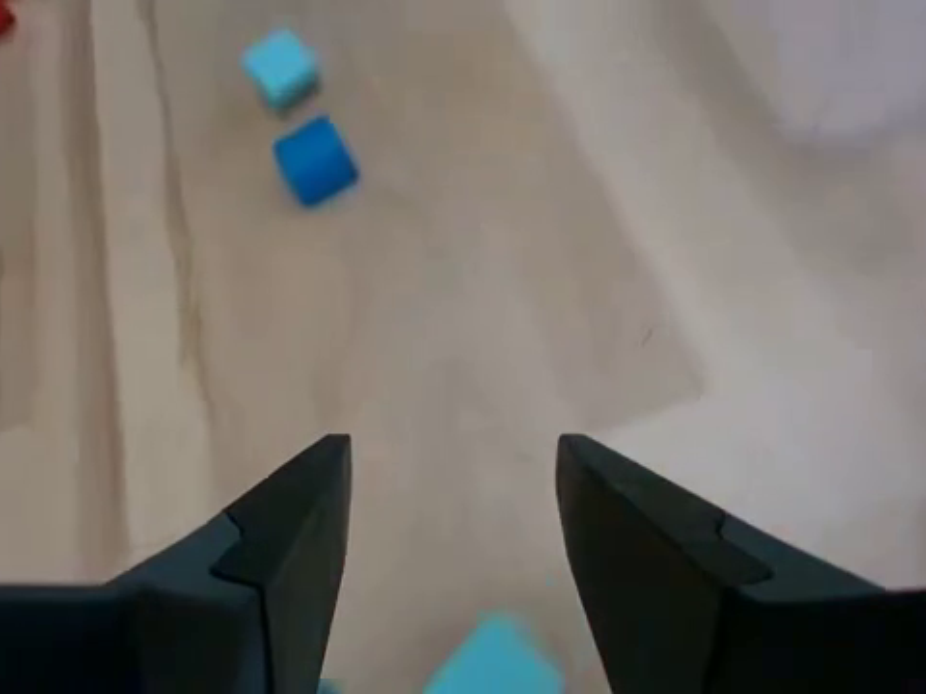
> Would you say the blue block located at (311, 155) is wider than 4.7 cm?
no
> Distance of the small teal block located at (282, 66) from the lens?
31.7 cm
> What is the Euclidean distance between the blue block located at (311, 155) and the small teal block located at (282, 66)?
6.7 cm
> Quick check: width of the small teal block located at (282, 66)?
3.2 cm
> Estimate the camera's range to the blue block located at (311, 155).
28.4 cm
